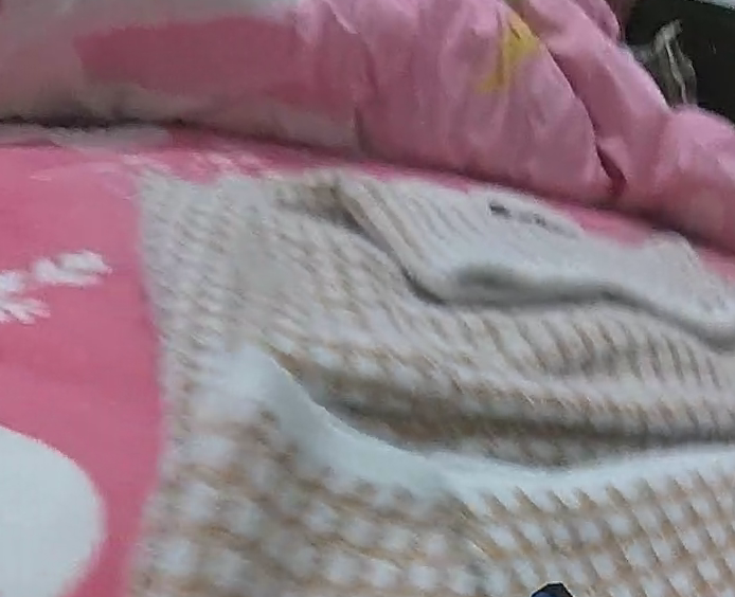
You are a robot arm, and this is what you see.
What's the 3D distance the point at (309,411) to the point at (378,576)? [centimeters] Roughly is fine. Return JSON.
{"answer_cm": 5}
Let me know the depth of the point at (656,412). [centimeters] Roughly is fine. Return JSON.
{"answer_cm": 24}
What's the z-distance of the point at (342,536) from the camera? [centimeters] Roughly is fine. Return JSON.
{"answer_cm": 16}
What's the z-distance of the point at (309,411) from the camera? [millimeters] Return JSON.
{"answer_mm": 188}
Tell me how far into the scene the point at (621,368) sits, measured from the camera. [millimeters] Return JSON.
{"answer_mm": 278}
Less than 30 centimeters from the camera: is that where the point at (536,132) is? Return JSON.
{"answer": false}
